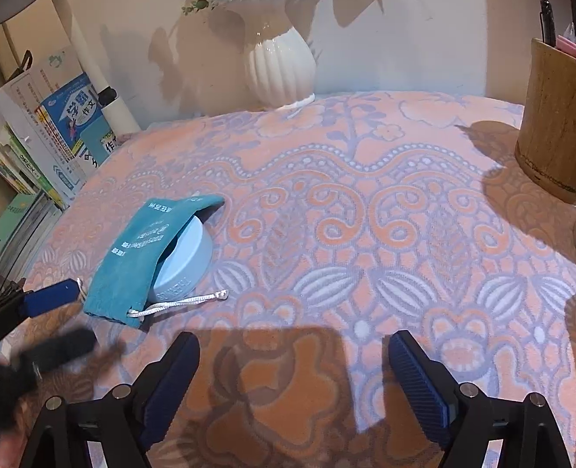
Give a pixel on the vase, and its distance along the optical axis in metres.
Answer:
(281, 62), 0.270 metres

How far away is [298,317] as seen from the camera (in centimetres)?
13.0

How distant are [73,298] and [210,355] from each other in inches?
5.44

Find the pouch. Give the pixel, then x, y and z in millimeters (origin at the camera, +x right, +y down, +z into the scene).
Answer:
(136, 258), at (-101, 14, 158)

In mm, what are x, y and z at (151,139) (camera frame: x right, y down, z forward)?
(-213, -153, 367)

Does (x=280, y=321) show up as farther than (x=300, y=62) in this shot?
No

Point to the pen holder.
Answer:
(563, 119)

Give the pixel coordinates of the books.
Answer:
(56,123)

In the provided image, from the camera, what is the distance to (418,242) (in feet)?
0.463

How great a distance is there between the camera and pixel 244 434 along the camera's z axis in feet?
0.309

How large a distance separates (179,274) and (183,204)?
0.214 ft

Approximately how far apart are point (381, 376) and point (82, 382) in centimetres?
19.6

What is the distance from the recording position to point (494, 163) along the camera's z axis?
0.556 ft

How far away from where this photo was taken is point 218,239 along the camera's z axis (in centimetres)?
18.5

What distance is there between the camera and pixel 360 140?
227 mm

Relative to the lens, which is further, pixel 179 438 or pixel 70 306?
pixel 70 306

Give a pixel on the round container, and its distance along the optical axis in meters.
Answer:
(185,258), 0.153 meters

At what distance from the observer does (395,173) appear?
0.186 meters

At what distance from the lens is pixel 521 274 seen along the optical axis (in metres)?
0.107

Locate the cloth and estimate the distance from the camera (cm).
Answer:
(332, 214), 17.2 cm

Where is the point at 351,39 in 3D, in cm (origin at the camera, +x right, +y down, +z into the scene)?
(8.4, -27.1, 29.2)

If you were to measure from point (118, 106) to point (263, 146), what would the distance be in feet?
1.103

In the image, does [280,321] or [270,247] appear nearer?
[280,321]
